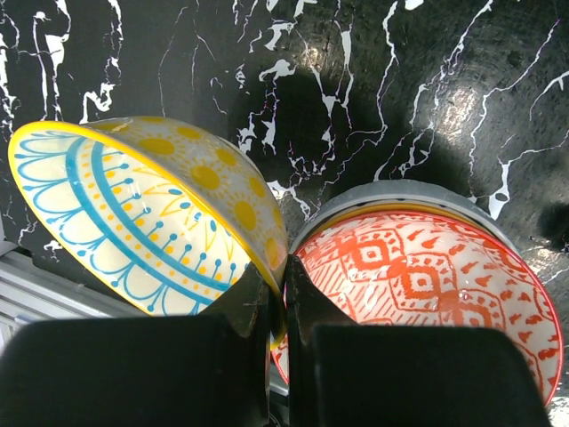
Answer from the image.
Which is the more distant of the spot at x=468, y=32 and the spot at x=265, y=157? Tell me briefly.

The spot at x=265, y=157 is the farther one.

Which is the more distant of the spot at x=70, y=107 and the spot at x=194, y=45? Tell me briefly.

The spot at x=70, y=107 is the farther one.

Which is the more distant of the spot at x=291, y=153 and the spot at x=403, y=42? Tell me briefly.

The spot at x=291, y=153 is the farther one.

distance camera the spot at x=509, y=285
Tell me briefly.

Approximately 12.5 centimeters.

